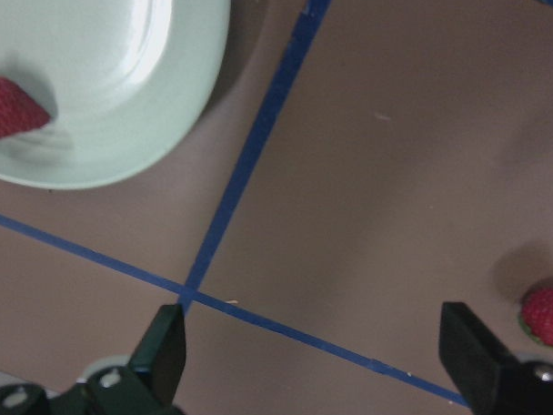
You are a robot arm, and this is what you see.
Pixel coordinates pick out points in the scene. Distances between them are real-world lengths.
<question>how far away is the spot at 357,360 from the spot at 276,203
Write numbers in words.</question>
<answer>One hundred thirty-nine millimetres.</answer>
<question>how far away is the spot at 429,126 from the spot at 175,290
Write numbers in words.</question>
<answer>One hundred eighty-nine millimetres.</answer>
<question>how far away is the spot at 206,217 from the spot at 419,207
Write numbers in words.</question>
<answer>One hundred eighteen millimetres.</answer>
<question>Tell me the distance between the camera and the spot at 357,360. Write numbers in words.</question>
<answer>Two hundred ninety-eight millimetres.</answer>
<question>What is the distance between the camera and the spot at 276,203? Write numbers in words.</question>
<answer>Two hundred thirty-four millimetres.</answer>
<question>is the spot at 419,207 behind the spot at 175,290 depth-wise
Answer yes or no.</question>
<answer>No.</answer>
<question>Give me the range from the camera to the spot at 206,217. Write numbers in words.</question>
<answer>Two hundred forty-six millimetres.</answer>
